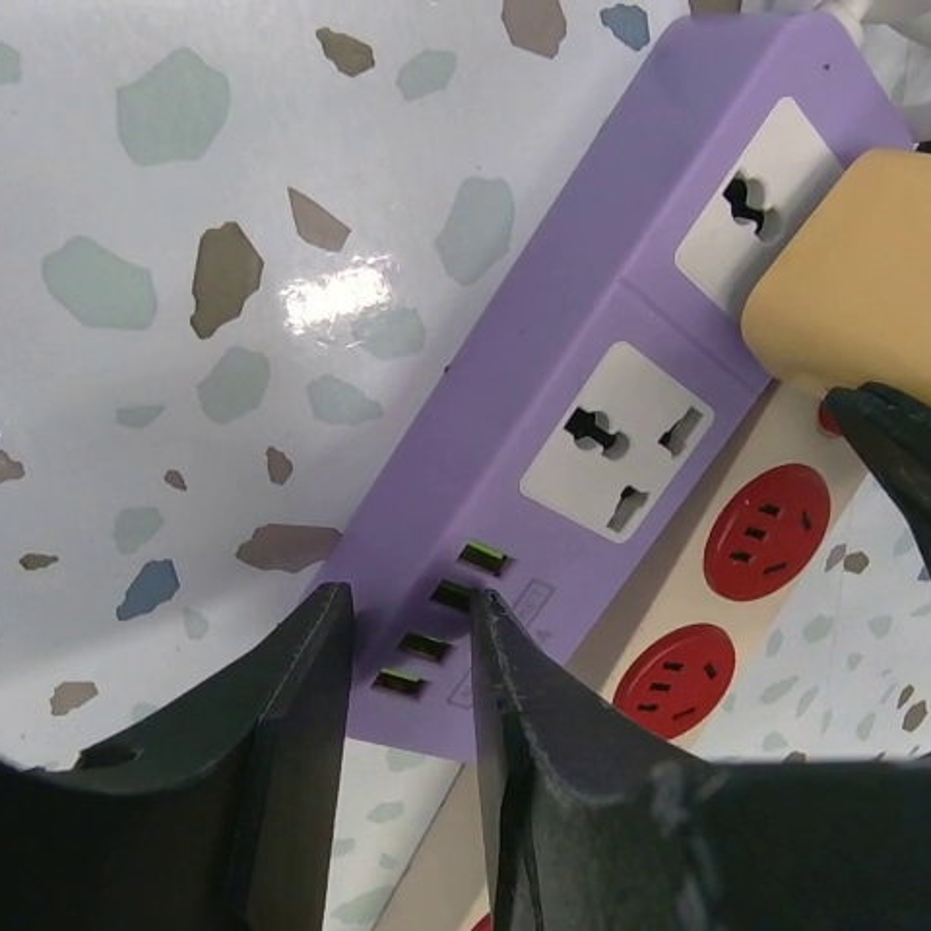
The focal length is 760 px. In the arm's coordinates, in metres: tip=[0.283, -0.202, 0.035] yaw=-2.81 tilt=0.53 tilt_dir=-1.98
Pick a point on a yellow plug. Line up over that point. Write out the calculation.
Yellow plug: at (914, 286)
Spot straight below the gripper: (409, 596)
Offset right in the image: about 0.067 m
Offset up in the image: about 0.065 m
Image right, in the arm's axes = (cos(yaw), sin(yaw)) = (cos(-2.81), sin(-2.81)) = (-0.946, -0.326)
Image up, in the arm's axes = (-sin(yaw), cos(yaw)) = (0.326, -0.946)
Move = offset right * image right + offset up * image up = 0.067 * (-0.946, -0.326) + 0.065 * (0.326, -0.946) = (-0.042, -0.083) m
Goal = tip + move = (0.283, -0.202) + (-0.042, -0.083) = (0.241, -0.285) m
Length of the move = sqrt((-0.042)^2 + (-0.083)^2) = 0.093 m
Lined up already (within 0.02 m)? 0.093 >= 0.02, so no
